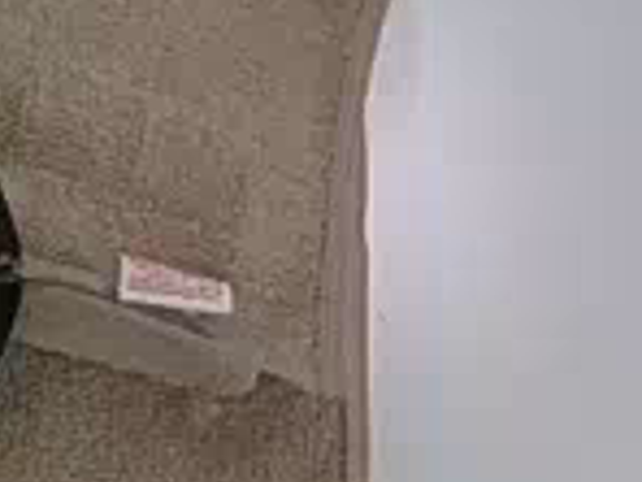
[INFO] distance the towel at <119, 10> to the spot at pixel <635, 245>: 22.4 cm
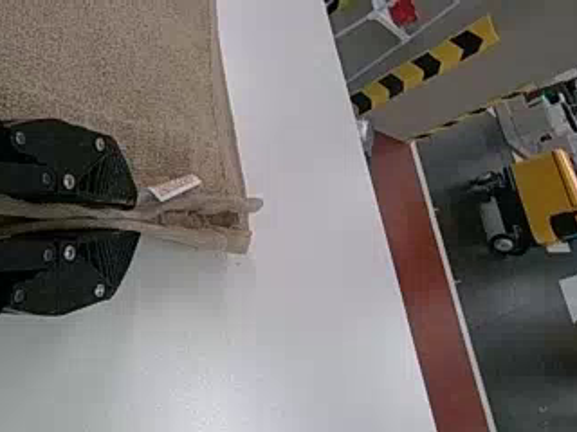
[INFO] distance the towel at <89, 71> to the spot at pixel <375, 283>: 28.7 cm
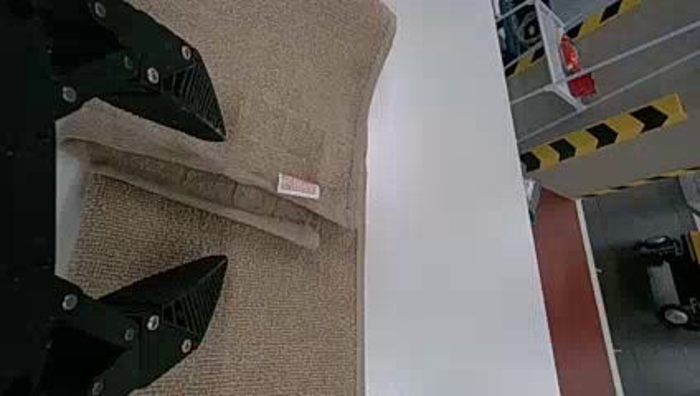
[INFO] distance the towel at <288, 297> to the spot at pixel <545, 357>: 31.1 cm
